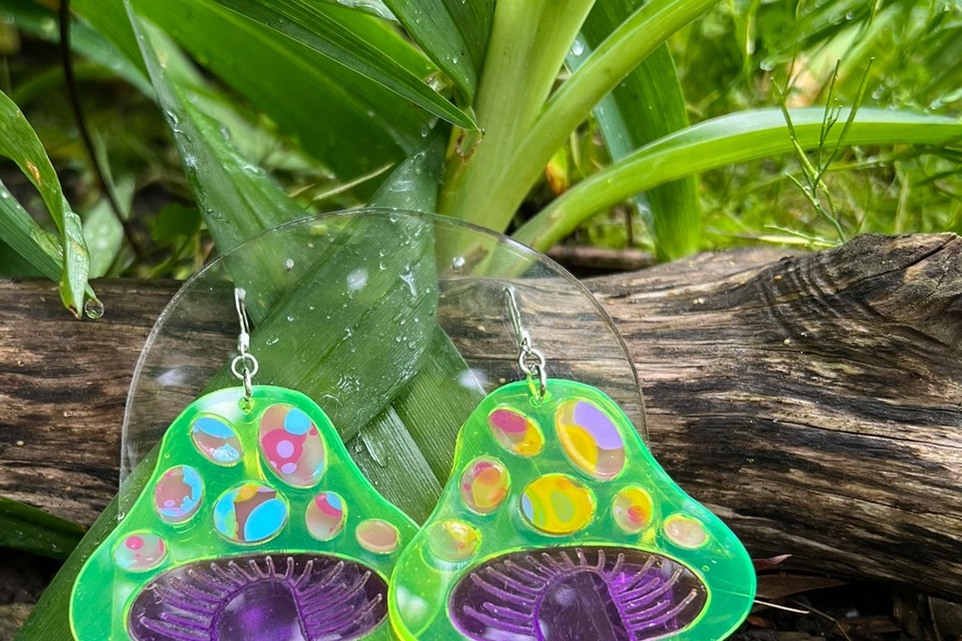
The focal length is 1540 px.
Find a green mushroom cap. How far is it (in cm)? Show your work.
Position in the image: (568, 520)
Edge pixels: (416, 536), (735, 536)
Span in pixels = 735 - 416 = 319 px
Real span ~ 5.2 cm
Distance from the camera = focal length * real span / span in pixels = 1540 * 5.2 / 319 = 25.1 cm
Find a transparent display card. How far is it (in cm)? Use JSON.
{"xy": [358, 528], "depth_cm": 25.1}
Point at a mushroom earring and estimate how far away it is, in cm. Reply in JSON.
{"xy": [247, 576], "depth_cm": 25.2}
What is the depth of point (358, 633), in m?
0.253
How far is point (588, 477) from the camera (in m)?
0.250
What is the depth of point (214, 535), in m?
0.249
